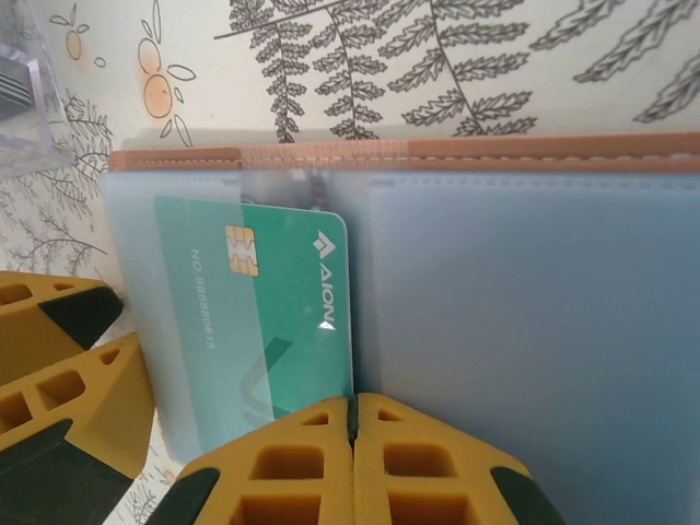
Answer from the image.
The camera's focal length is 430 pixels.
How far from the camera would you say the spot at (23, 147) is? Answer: 6.4 in or so.
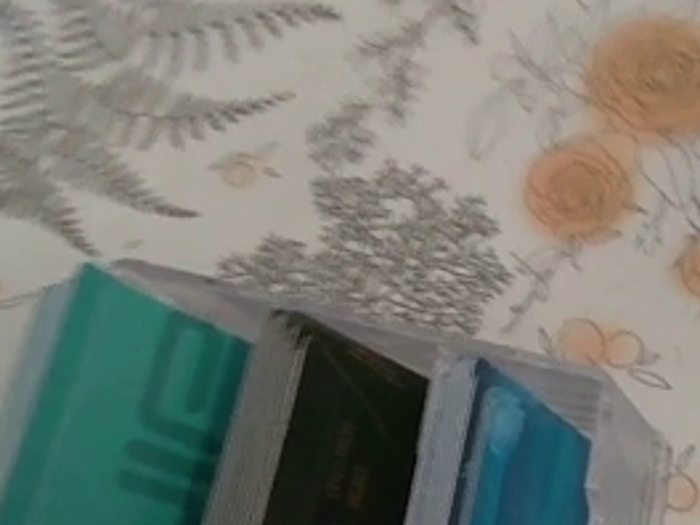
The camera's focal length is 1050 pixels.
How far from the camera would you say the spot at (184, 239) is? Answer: 11.0 in or so.
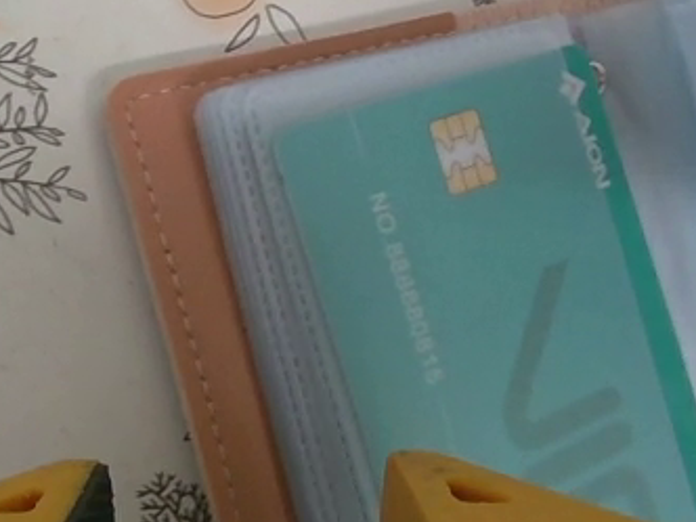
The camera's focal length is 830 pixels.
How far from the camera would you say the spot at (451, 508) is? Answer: 3.2 in or so.
